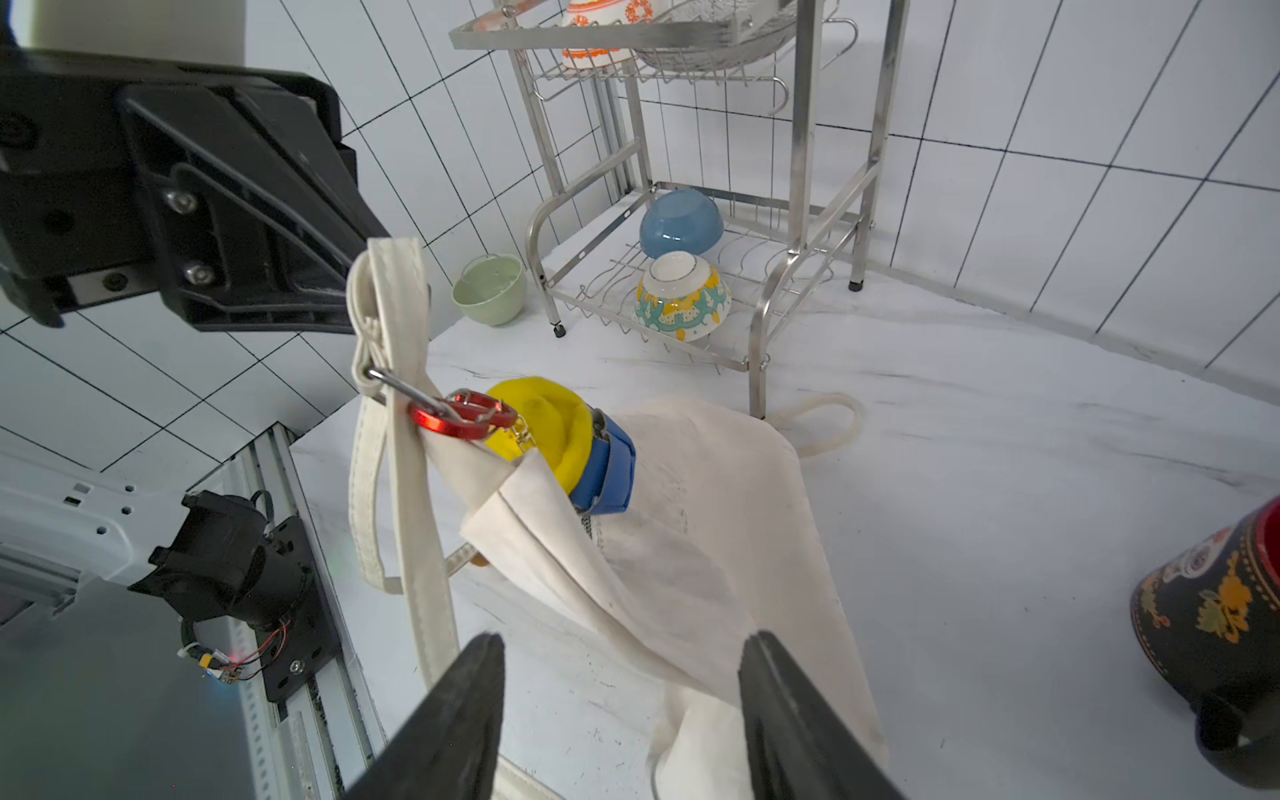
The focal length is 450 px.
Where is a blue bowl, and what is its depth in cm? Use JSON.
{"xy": [682, 223], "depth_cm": 56.8}
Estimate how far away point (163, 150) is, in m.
0.12
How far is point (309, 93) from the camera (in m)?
0.14
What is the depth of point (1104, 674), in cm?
29.3
